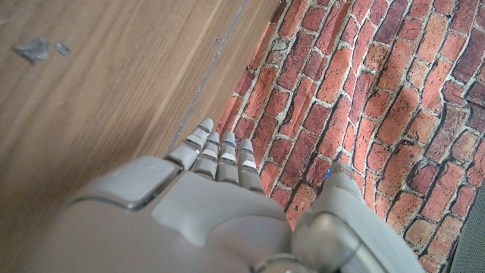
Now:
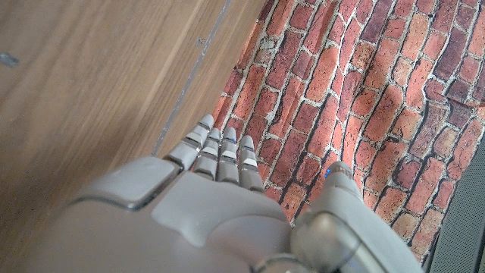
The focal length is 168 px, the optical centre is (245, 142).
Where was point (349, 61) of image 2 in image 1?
[362, 63]
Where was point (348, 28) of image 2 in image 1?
[362, 29]
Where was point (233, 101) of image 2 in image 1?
[244, 101]
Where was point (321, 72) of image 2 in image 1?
[333, 73]
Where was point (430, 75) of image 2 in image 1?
[449, 77]
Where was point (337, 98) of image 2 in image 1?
[349, 100]
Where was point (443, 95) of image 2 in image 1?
[462, 98]
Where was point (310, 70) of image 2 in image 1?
[322, 71]
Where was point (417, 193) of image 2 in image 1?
[433, 199]
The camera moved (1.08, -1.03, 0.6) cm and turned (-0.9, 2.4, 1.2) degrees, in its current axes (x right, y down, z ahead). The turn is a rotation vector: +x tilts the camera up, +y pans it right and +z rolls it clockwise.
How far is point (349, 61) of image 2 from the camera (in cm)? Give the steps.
Match in image 1: (362, 63)
Lens distortion: small, but non-square pixels can throw off triangulation
Depth ~ 60.6 cm
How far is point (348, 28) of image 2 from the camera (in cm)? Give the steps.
Match in image 1: (362, 29)
Lens distortion: small, but non-square pixels can throw off triangulation
Depth ~ 58.9 cm
